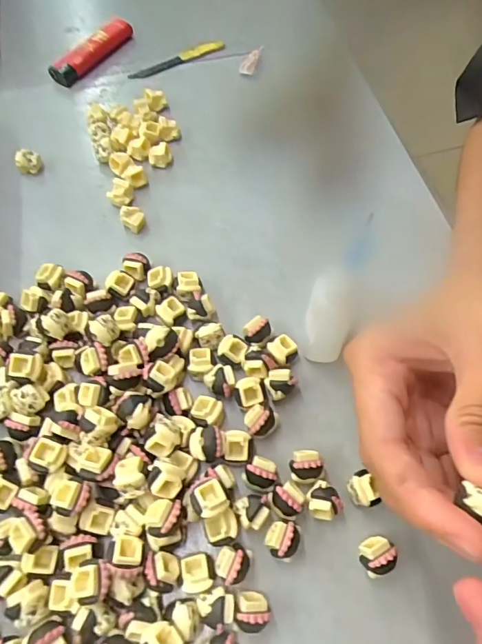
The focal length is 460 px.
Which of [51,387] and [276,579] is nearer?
[276,579]

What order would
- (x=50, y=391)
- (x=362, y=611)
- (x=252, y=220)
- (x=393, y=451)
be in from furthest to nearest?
(x=252, y=220) > (x=50, y=391) > (x=362, y=611) > (x=393, y=451)

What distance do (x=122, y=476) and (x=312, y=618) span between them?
0.338 ft

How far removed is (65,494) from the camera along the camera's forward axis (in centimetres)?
20.1

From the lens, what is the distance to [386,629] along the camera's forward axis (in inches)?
7.89

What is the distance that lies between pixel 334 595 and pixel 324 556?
1.6 centimetres

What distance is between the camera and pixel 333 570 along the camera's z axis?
0.689 feet

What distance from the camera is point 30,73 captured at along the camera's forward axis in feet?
1.234

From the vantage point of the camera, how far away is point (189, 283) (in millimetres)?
262

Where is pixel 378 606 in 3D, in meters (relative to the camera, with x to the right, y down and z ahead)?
(0.061, 0.126, 0.204)

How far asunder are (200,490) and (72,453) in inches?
2.51

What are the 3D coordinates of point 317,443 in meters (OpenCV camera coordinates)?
(0.039, 0.062, 0.234)

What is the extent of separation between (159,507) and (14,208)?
0.709 feet

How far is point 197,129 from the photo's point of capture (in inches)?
13.21

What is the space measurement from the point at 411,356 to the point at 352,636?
0.410 ft

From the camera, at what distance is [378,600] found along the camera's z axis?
0.673ft

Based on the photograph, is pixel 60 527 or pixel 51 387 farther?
pixel 51 387

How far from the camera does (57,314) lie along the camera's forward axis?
0.240 meters

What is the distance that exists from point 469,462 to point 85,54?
1.251ft

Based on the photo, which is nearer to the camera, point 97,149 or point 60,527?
point 60,527

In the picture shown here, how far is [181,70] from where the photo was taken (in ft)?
1.214

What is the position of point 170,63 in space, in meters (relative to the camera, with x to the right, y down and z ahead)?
(-0.056, -0.205, 0.366)

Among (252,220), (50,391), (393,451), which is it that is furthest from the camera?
(252,220)
